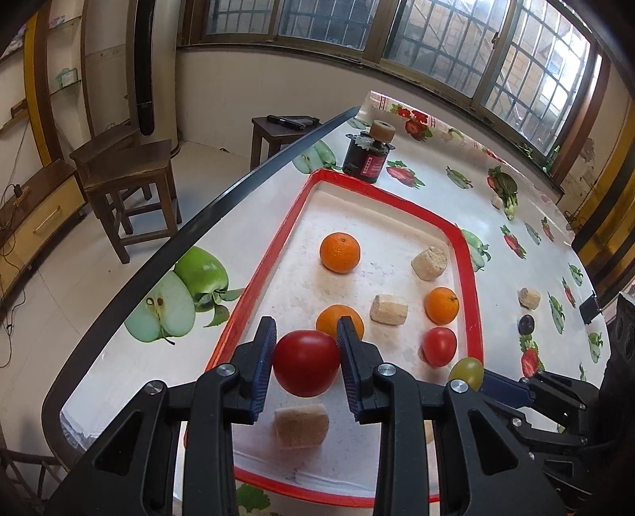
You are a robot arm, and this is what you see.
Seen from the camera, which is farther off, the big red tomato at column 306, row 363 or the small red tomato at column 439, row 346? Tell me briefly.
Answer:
The small red tomato is further away.
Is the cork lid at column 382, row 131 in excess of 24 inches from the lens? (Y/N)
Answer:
N.
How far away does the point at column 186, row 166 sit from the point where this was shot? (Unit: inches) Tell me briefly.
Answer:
Estimated at 60.0 inches.
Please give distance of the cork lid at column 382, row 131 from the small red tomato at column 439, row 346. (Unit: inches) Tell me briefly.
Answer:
That's roughly 10.4 inches.
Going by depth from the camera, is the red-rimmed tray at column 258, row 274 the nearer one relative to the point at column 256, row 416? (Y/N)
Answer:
N.
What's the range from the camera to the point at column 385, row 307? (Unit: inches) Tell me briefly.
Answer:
7.3 inches or so.
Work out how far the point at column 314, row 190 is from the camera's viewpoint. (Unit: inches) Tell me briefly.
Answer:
It's 11.2 inches away.
